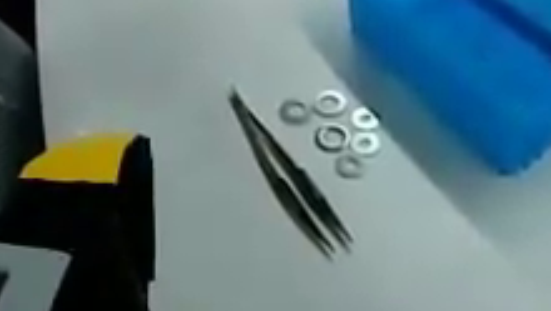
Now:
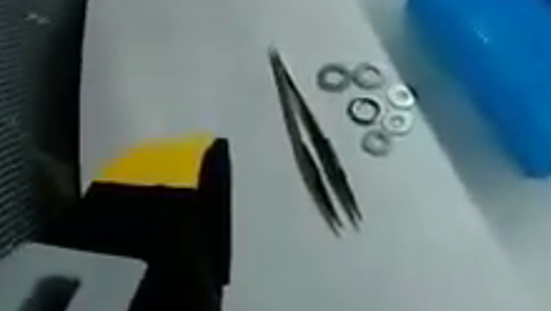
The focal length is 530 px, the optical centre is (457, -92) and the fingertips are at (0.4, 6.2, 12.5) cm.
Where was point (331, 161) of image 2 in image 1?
[310, 190]
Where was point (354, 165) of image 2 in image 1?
[333, 190]
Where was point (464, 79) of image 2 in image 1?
[422, 94]
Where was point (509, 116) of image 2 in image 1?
[472, 122]
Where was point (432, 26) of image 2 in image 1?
[381, 48]
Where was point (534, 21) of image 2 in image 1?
[478, 30]
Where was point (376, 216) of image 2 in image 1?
[364, 236]
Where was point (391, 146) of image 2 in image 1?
[364, 168]
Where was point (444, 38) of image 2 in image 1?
[396, 58]
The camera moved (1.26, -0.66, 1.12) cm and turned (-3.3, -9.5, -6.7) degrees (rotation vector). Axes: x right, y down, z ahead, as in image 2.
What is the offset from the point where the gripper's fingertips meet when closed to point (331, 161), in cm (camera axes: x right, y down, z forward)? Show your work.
Same point in image 1: (310, 190)
Lens distortion: too large to triangulate
Depth by eye ≈ 23.4 cm
Right of the camera ≈ -6.2 cm
Down from the camera ≈ 12.4 cm
From the fingertips = (right, down, depth) − fingertips = (-6.2, 12.4, 23.4) − (0.4, 6.2, 12.5) = (-6.6, 6.2, 10.9) cm
Is that point where the fingertips would close? no
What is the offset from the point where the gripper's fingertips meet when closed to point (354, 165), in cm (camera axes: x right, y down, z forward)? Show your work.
Same point in image 1: (333, 190)
Lens distortion: too large to triangulate
Depth by eye ≈ 23.5 cm
Right of the camera ≈ -5.0 cm
Down from the camera ≈ 12.6 cm
From the fingertips = (right, down, depth) − fingertips = (-5.0, 12.6, 23.5) − (0.4, 6.2, 12.5) = (-5.4, 6.4, 11.0) cm
Is that point where the fingertips would close? no
